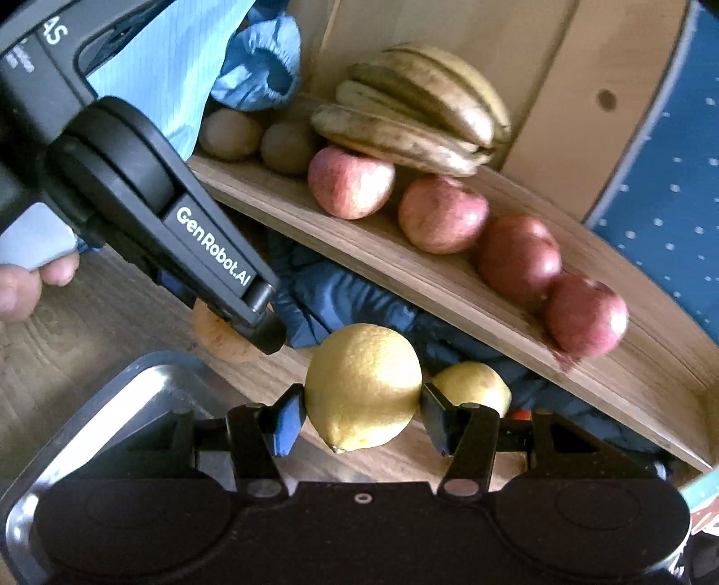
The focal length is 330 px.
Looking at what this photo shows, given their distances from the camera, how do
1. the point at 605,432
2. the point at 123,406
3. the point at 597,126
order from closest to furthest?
the point at 123,406
the point at 597,126
the point at 605,432

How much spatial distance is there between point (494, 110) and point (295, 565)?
279 millimetres

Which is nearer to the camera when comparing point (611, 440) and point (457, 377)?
point (457, 377)

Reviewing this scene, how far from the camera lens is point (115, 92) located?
0.175 m

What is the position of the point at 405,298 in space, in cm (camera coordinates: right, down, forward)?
(2.9, -0.8, 23.4)

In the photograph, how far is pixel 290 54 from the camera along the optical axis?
0.226 meters

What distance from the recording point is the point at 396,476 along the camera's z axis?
0.198 m

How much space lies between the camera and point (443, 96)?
7.45 inches

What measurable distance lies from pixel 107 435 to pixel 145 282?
5.34 inches

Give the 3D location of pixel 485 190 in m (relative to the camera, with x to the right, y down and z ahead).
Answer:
(0.102, -0.100, 0.257)

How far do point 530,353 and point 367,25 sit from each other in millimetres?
314

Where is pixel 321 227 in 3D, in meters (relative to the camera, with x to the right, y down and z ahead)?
(-0.031, -0.061, 0.243)

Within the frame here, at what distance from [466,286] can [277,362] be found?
0.149 metres

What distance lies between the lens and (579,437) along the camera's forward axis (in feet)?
0.228

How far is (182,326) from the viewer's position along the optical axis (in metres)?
0.225

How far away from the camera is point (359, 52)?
0.245m

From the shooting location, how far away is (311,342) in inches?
9.75

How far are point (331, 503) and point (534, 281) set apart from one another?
0.719ft

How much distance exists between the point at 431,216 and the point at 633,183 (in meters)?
0.195

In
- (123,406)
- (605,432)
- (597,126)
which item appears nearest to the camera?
(123,406)

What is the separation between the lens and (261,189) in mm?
258

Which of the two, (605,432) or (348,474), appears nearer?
(348,474)

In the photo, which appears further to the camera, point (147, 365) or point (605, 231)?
point (605, 231)
